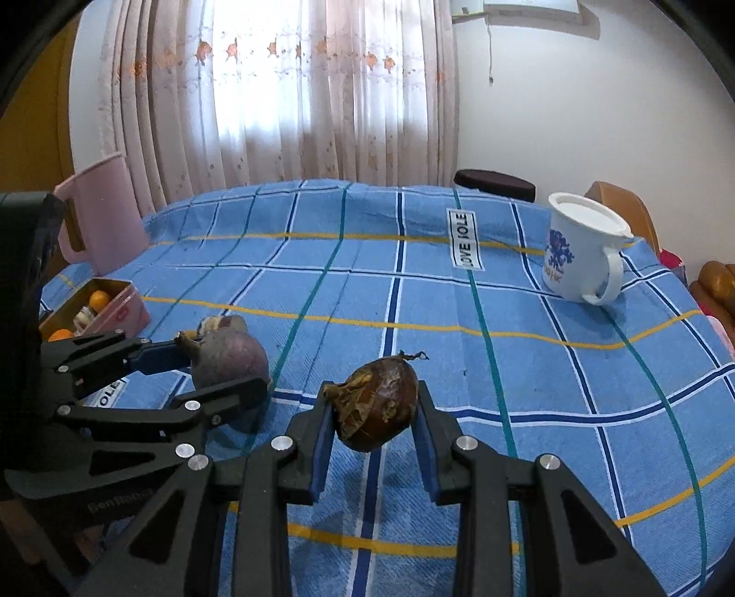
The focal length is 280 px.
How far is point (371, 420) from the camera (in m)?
0.09
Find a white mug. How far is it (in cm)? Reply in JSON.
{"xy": [585, 239], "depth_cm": 20.0}
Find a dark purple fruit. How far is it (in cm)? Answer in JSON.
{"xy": [228, 355], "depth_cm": 13.2}
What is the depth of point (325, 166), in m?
1.28
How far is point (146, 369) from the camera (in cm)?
12.4
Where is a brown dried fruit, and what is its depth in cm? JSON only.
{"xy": [373, 405], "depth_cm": 9.2}
